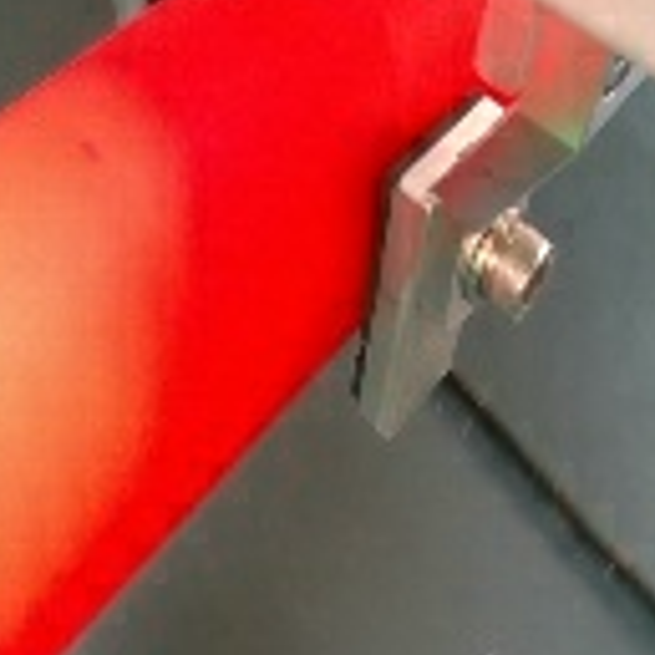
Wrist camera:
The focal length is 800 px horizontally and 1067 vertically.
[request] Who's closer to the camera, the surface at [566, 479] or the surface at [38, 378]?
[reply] the surface at [38, 378]
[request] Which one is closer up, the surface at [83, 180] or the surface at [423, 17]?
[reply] the surface at [83, 180]
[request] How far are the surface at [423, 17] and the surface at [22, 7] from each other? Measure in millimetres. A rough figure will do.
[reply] 148 mm
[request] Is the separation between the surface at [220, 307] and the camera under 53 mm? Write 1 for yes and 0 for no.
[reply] 0
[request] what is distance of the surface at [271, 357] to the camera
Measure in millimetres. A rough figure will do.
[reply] 123 mm
